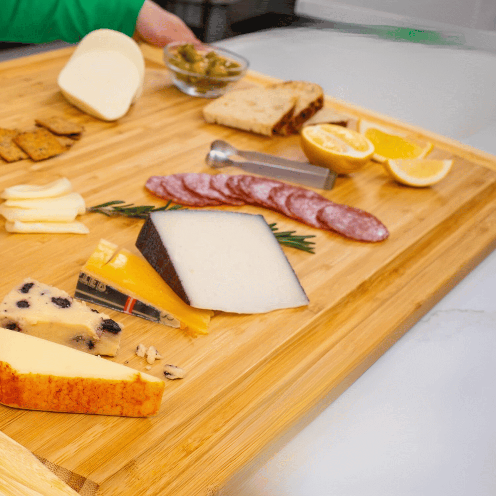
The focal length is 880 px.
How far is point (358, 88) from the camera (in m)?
1.081
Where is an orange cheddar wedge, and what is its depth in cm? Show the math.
Position in the image: (136, 289)
Edges: (85, 263), (207, 327)
Span in the image = √((207 − 85)² + (327 − 263)²) = 138 px
Physical span ≈ 9.5 cm
Depth = focal length × physical span / span in the image = 880 × 9.5 / 138 = 60.6 cm
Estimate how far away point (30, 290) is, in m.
0.574
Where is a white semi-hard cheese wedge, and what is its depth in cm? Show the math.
Position in the image: (220, 260)
Edges: (142, 230), (305, 294)
Span in the image = √((305 − 142)² + (294 − 230)²) = 175 px
Physical span ≈ 12.6 cm
Depth = focal length × physical span / span in the image = 880 × 12.6 / 175 = 63.4 cm
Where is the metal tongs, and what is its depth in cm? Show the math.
Position in the image: (271, 166)
Edges: (208, 152), (334, 180)
Span in the image = √((334 − 208)² + (180 − 152)²) = 129 px
Physical span ≈ 11.4 cm
Depth = focal length × physical span / span in the image = 880 × 11.4 / 129 = 77.8 cm
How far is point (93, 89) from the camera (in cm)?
85.2
